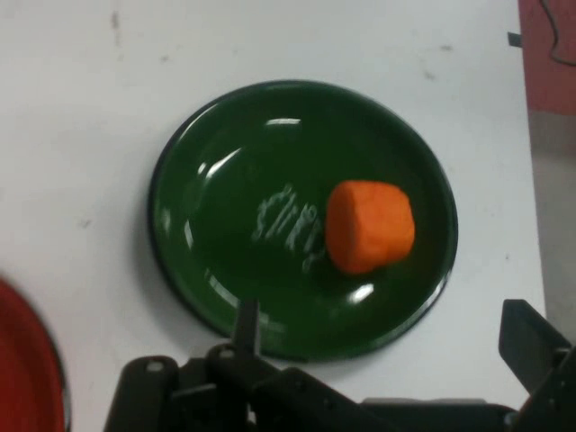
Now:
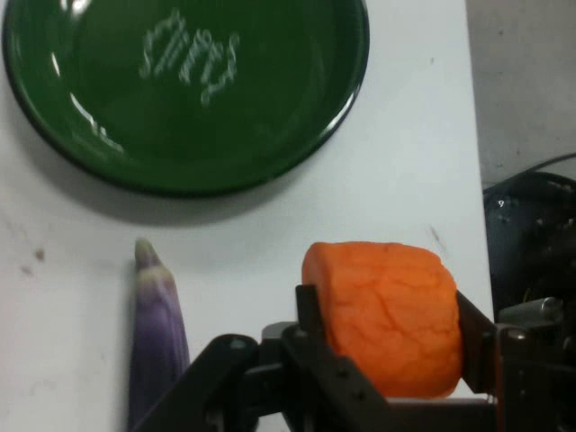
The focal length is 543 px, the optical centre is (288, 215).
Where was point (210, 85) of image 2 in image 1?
[311, 254]
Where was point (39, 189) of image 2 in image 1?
[151, 330]
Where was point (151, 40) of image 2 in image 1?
[265, 209]
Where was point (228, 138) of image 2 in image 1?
[323, 303]
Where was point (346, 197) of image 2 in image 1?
[426, 375]
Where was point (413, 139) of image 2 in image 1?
[490, 326]
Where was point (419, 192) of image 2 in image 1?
[495, 379]
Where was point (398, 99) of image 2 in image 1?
[476, 287]
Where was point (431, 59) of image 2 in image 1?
[506, 256]
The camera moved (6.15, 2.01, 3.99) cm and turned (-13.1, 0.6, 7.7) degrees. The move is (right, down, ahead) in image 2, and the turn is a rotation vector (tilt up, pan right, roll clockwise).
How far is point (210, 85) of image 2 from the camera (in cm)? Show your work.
Same point in image 1: (311, 254)
Lens distortion: small
With the camera's turn undone = (311, 254) rotated by (13.1, -0.6, -7.7) degrees = (302, 126)
Disparity in x = 302 - 210 = 92 px
Pixels from centre = 302 - 288 = 14 px
Depth = (focal length · move right - pixels from centre · move ahead) / disparity = (543 · 6.15 - 14 · 3.99) / 92 = (3339.45 - 55.86) / 92 = 3283.59 / 92 = 35.7 cm
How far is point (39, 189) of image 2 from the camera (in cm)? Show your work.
Same point in image 1: (151, 330)
Lens distortion: small
With the camera's turn undone = (151, 330) rotated by (13.1, -0.6, -7.7) degrees = (157, 222)
Disparity in x = 157 - 39 = 118 px
Pixels from centre = 157 - 288 = -131 px
Depth = (focal length · move right - pixels from centre · move ahead) / disparity = (543 · 6.15 - (-131) · 3.99) / 118 = (3339.45 - (-522.69)) / 118 = 3862.14 / 118 = 32.7 cm
